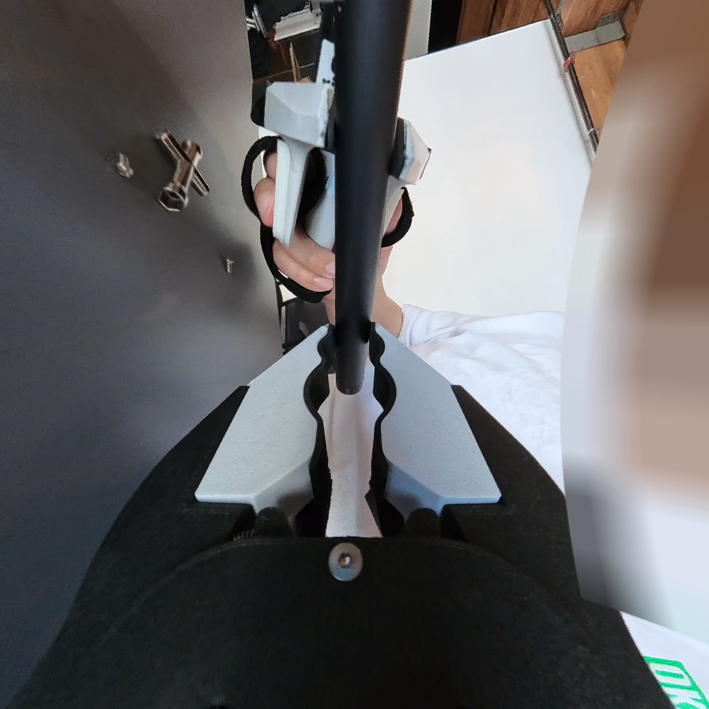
Between the surface at (88,99) and the surface at (543,304), what's the distance?
Approximately 2.45 metres.
What distance is the surface at (577,9) from the camera at?
Approximately 2.28 metres.
What is the distance between the camera and the surface at (543,304)?
Approximately 2.08 metres.
